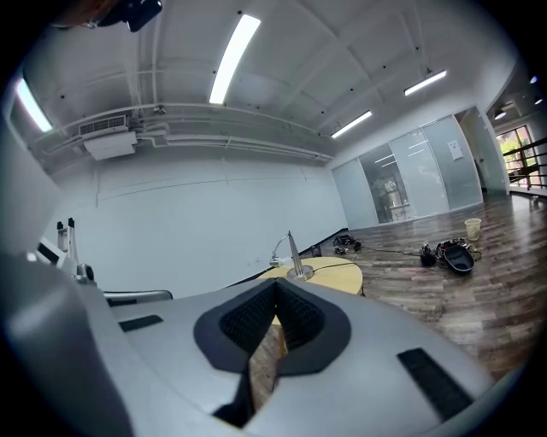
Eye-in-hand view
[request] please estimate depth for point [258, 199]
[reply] I'd say 2.97 meters.
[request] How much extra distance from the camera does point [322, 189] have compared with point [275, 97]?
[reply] By about 1.86 meters.
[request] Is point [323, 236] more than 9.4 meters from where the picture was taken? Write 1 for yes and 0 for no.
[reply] 0
